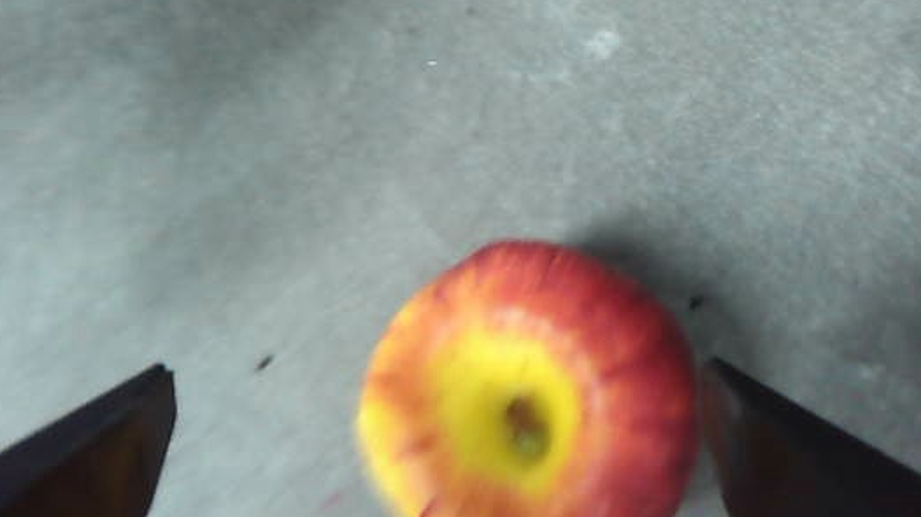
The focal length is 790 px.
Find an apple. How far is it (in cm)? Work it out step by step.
Location: (525, 417)
Endpoints: (378, 344), (681, 495)
Apparent span = √((681 − 378)² + (495 − 344)²) = 339 px
Actual span ≈ 6.7 cm
Distance from the camera = focal length × actual span / apparent span = 790 × 6.7 / 339 = 15.6 cm
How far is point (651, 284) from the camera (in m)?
0.21
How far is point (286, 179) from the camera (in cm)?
24.3
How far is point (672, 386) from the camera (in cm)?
15.1
